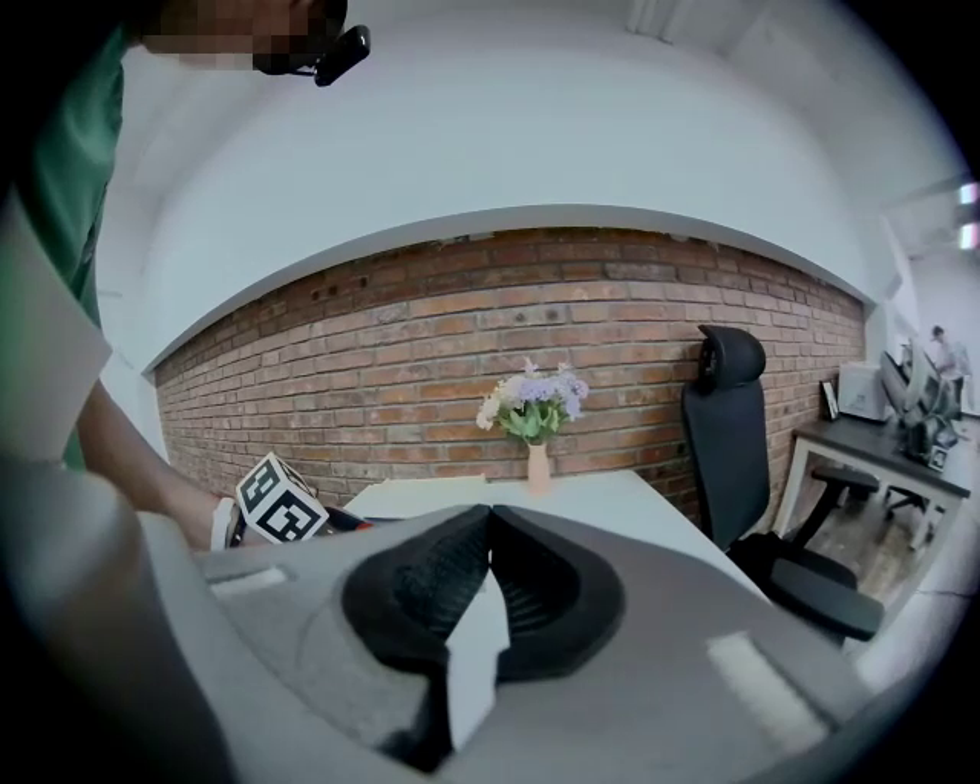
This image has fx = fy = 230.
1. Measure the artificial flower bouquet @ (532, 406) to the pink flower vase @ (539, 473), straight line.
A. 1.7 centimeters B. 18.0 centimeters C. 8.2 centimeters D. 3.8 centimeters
B. 18.0 centimeters
